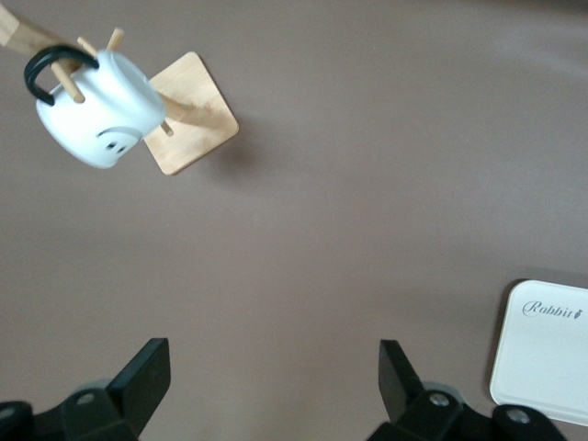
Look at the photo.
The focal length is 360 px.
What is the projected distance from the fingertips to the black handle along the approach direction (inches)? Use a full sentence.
The approach-axis offset between the TCP and the black handle is 6.3 inches.
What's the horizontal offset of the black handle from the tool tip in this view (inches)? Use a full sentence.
The left/right gap between the gripper fingers and the black handle measures 8.1 inches left.
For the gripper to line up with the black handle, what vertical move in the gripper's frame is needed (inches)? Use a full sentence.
The TCP, moving up or down in the tool frame to center on the black handle, needs to go 7.7 inches up.
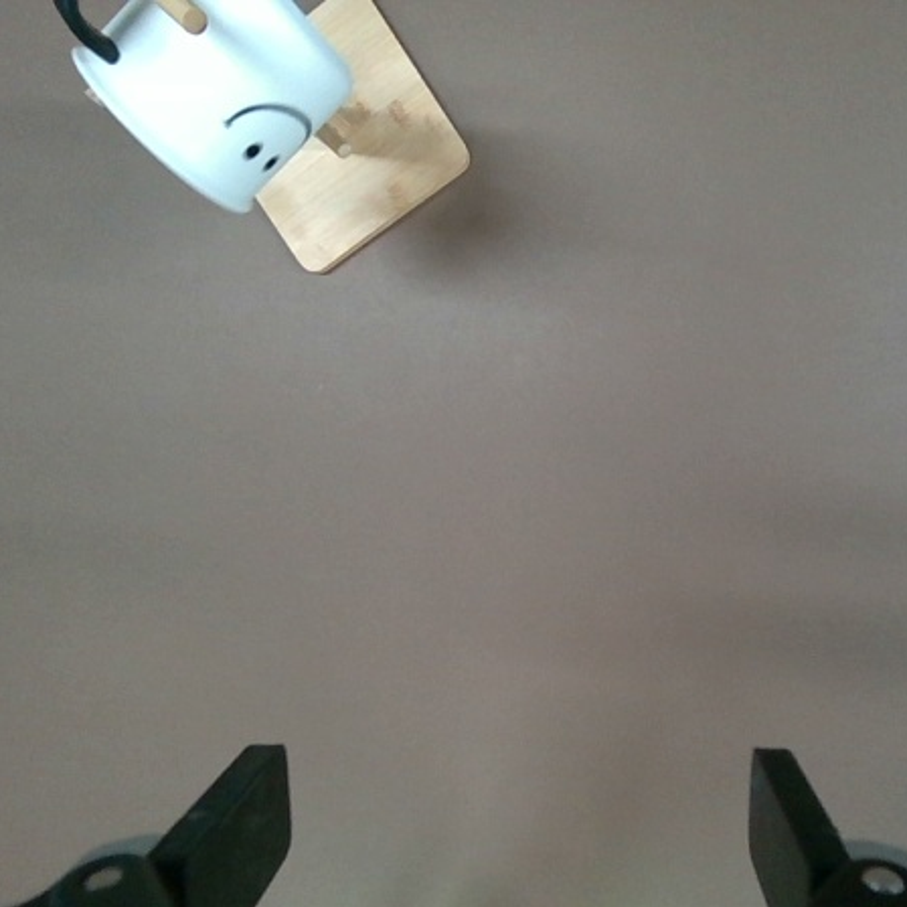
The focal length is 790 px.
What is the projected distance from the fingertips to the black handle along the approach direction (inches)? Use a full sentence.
The approach-axis offset between the TCP and the black handle is 6.7 inches.
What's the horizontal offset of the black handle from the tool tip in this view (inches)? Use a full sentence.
The left/right gap between the gripper fingers and the black handle measures 7.1 inches left.
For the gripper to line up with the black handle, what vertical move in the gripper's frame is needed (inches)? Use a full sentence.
The TCP, moving up or down in the tool frame to center on the black handle, needs to go 9.0 inches up.
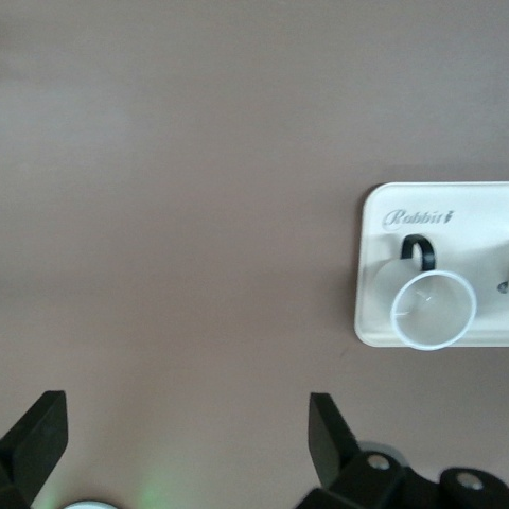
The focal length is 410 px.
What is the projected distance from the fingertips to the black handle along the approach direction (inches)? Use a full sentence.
The approach-axis offset between the TCP and the black handle is 12.9 inches.
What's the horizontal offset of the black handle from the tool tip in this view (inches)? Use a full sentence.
The left/right gap between the gripper fingers and the black handle measures 9.8 inches right.
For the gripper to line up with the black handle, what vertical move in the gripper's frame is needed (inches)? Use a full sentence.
The TCP, moving up or down in the tool frame to center on the black handle, needs to go 2.3 inches up.
